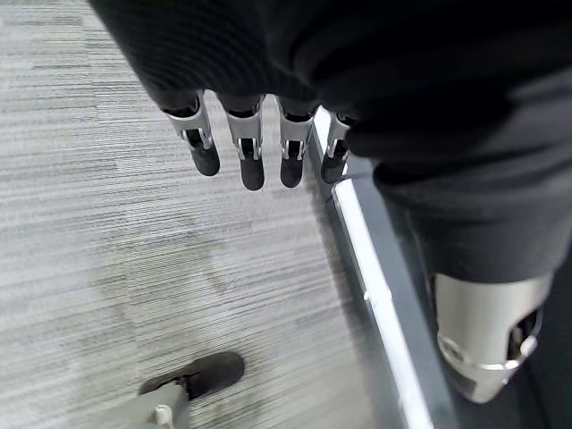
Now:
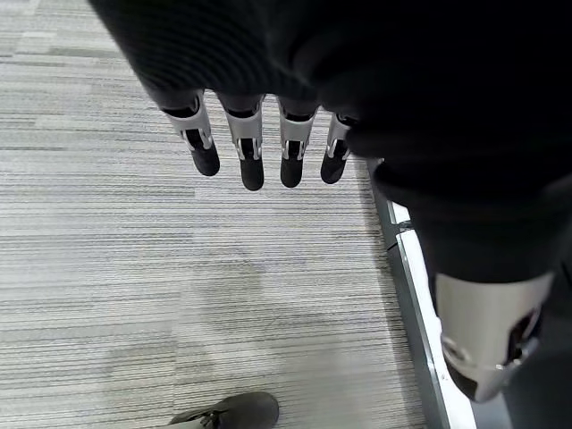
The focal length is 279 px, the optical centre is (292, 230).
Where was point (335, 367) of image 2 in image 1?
[290, 314]
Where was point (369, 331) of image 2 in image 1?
[316, 277]
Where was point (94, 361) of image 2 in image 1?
[45, 358]
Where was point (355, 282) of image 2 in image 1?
[299, 237]
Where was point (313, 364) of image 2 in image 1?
[270, 315]
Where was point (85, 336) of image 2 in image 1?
[27, 336]
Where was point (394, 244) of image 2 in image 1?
[331, 198]
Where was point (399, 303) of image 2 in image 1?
[338, 248]
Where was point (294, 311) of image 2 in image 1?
[247, 272]
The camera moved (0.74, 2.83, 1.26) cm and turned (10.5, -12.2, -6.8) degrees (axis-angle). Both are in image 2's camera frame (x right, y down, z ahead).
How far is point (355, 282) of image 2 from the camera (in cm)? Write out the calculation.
Match in image 1: (299, 237)
Lens distortion: small
Corrected for the turn = (299, 237) rotated by (-10.5, 12.2, 6.8) degrees = (356, 295)
Parallax in y = 295 - 282 = 13 px
Pixels from centre = 295 - 230 = 65 px
Depth = (focal length * move down - pixels from centre * move ahead) / parallax = (279 * 2.83 - 65 * 1.26) / 13 = (789.57 - 81.9) / 13 = 707.67 / 13 = 54.4 cm
